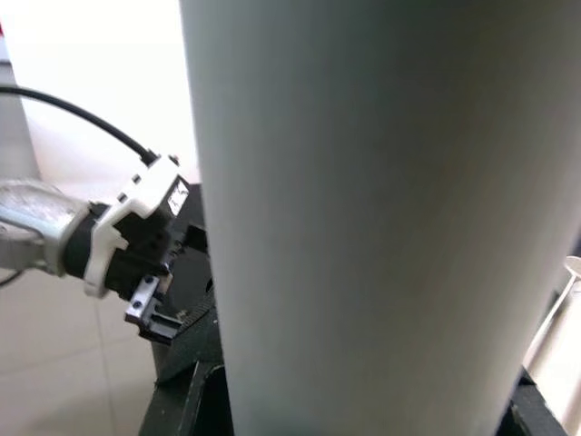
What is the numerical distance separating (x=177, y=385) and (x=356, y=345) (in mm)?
34

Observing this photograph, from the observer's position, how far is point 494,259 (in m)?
0.04

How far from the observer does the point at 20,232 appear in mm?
227

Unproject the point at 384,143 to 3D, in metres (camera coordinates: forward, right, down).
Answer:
(0.038, 0.009, -0.007)

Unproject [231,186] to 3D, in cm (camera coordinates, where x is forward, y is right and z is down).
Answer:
(4.7, -0.8, -0.3)

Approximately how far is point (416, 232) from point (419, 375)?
2.3 centimetres

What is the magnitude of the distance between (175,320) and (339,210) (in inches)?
8.93

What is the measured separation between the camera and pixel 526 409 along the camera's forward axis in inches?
2.44

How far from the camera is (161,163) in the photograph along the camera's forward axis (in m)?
0.23

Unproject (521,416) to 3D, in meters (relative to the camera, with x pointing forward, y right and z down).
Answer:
(0.061, 0.038, 0.034)

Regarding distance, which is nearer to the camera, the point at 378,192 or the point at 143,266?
the point at 378,192

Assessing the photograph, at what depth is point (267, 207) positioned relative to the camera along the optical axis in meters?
0.04

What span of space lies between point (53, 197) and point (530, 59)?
0.893 ft

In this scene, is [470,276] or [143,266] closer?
[470,276]

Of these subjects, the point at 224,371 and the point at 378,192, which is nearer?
the point at 378,192

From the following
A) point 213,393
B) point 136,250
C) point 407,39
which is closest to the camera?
point 407,39

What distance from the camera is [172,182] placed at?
22.4cm

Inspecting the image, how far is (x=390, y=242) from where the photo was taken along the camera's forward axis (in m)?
0.04

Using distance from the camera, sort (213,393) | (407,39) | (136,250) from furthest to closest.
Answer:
(136,250)
(213,393)
(407,39)

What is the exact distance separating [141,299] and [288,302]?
8.02 inches

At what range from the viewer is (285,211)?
0.143 feet

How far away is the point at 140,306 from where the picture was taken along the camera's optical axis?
0.23 metres
